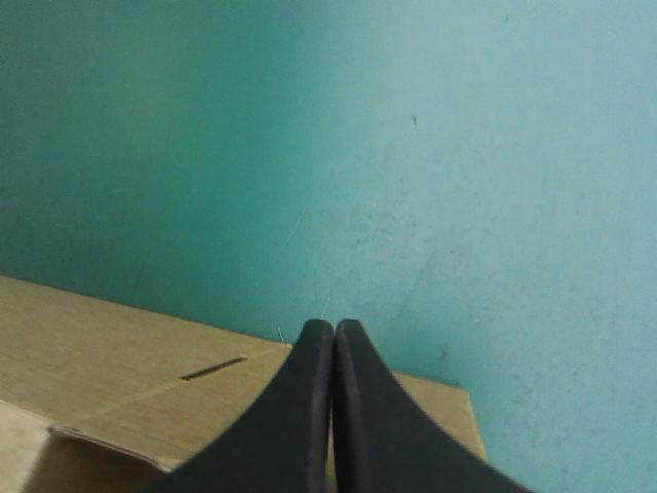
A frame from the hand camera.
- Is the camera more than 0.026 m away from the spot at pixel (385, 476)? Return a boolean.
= true
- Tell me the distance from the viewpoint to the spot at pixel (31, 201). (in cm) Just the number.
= 35.3
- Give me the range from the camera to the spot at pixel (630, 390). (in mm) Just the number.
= 262
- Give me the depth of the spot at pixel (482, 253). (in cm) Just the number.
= 29.1
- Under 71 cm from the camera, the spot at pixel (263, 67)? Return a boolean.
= true
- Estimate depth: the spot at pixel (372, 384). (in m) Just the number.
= 0.089
